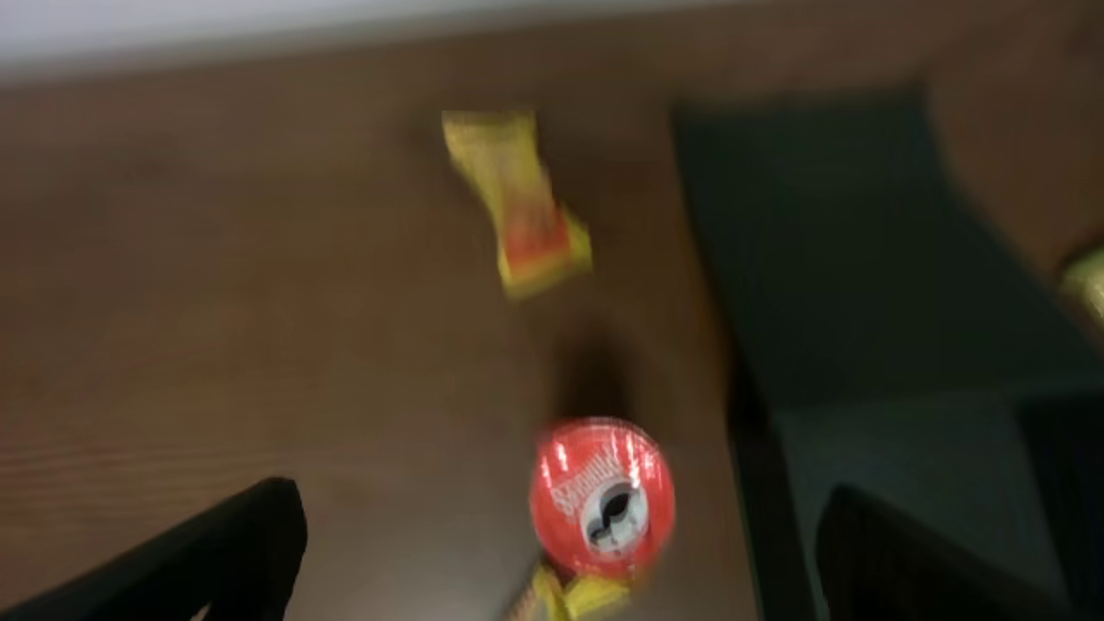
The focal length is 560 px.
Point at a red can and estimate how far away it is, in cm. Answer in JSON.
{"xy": [604, 485], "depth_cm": 26.8}
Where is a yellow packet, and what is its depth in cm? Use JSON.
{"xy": [489, 137], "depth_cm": 38.5}
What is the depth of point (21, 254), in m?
0.395
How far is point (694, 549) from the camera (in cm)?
35.8
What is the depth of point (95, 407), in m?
0.372
